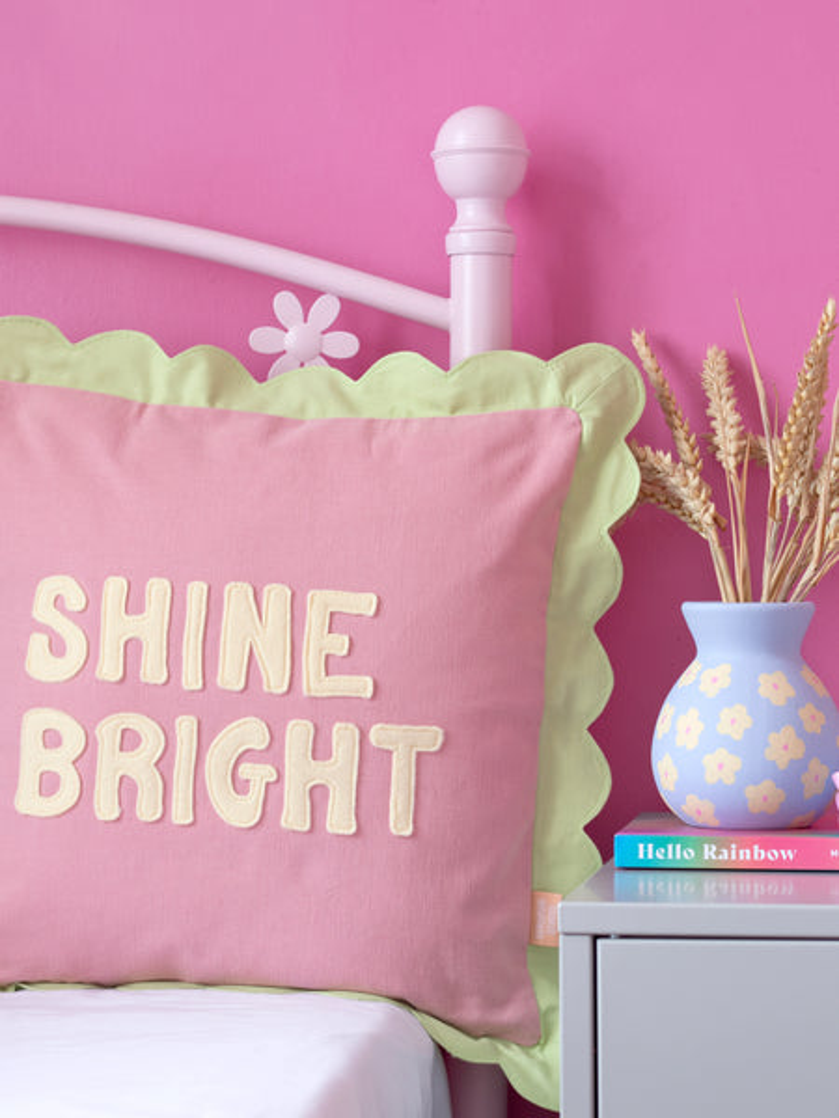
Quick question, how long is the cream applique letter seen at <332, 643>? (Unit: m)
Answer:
I'd put the cream applique letter seen at <332, 643> at 0.06 m.
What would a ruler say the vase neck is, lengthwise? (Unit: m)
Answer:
close to 0.07 m
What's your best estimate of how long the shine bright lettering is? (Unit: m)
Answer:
0.26 m, roughly.
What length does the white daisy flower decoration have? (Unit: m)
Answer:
0.07 m, roughly.
